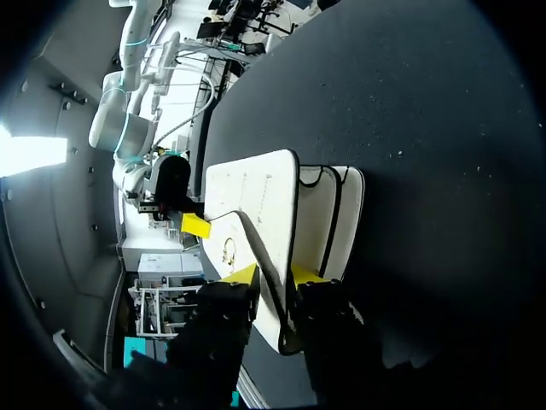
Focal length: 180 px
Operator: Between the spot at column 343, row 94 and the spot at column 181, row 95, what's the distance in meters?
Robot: 4.91
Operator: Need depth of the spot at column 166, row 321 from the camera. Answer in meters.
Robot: 2.41
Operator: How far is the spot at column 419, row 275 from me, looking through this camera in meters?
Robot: 0.07
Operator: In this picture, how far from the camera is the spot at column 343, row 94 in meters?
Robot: 0.11
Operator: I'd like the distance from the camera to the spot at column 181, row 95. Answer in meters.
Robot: 3.53
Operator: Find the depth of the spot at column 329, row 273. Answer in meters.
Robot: 0.11
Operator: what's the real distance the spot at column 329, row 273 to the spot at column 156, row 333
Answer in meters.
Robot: 3.65
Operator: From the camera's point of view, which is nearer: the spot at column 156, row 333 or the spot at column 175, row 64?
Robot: spot at column 175, row 64
